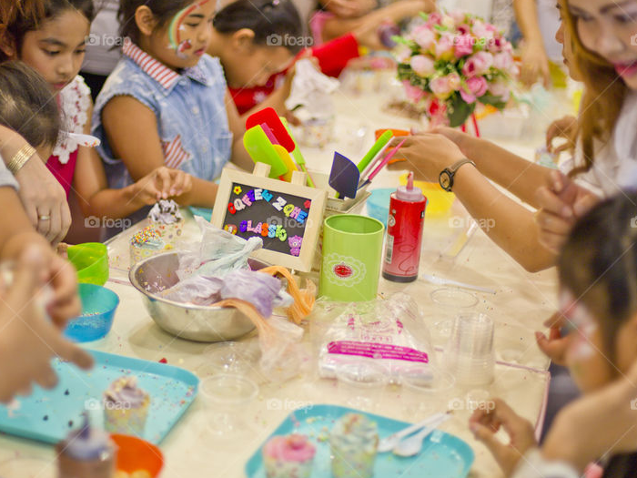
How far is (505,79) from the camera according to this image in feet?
7.96

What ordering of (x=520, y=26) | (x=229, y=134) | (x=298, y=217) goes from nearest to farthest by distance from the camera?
(x=298, y=217) → (x=229, y=134) → (x=520, y=26)

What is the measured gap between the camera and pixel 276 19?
9.53ft

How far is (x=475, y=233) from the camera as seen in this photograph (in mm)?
2057

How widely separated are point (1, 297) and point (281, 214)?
966 millimetres

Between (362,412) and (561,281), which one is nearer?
(561,281)

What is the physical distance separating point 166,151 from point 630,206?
5.62 ft

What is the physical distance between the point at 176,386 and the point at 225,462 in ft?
0.69

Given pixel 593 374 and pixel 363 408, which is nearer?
pixel 593 374

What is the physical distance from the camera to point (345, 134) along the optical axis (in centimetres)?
287

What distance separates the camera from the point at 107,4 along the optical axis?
2780 mm

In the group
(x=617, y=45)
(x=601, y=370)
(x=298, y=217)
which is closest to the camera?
(x=601, y=370)

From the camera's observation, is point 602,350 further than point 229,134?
No

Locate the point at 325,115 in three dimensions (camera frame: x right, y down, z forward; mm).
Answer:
(24, -458, 2839)

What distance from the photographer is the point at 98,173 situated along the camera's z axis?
227cm

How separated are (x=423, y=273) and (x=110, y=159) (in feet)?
3.51

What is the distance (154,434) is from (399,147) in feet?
3.47

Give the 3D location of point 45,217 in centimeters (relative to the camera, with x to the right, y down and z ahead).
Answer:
(-49, -4, 136)

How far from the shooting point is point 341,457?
41.9 inches

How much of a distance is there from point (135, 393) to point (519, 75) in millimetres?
2763

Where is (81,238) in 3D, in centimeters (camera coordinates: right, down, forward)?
(-69, 0, 218)

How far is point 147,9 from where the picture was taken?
222cm

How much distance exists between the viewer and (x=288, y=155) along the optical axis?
1.69m
